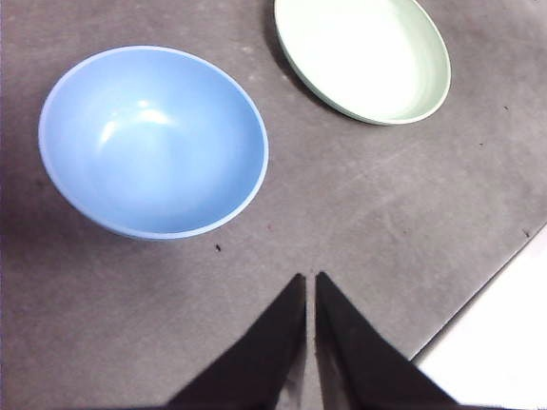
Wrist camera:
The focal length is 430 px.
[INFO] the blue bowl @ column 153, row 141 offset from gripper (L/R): Left: 11.6 centimetres.
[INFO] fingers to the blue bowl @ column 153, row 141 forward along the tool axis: 20.0 centimetres.
